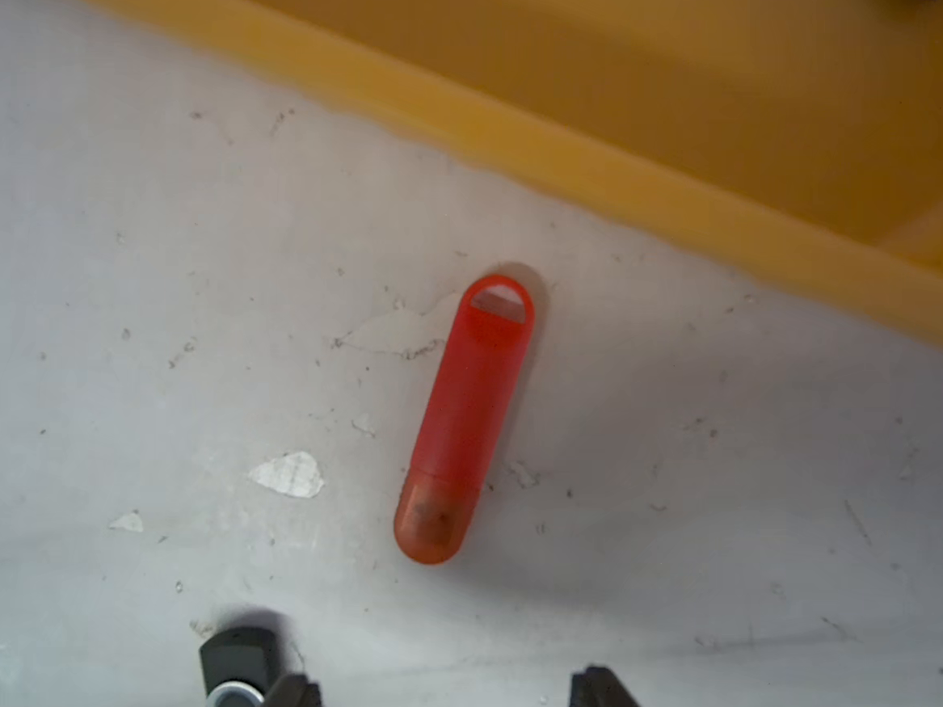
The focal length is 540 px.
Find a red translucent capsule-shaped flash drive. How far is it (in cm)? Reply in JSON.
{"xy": [463, 420], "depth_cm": 12.1}
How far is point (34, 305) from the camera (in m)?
0.14
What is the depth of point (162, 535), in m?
0.14
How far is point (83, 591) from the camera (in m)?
0.15
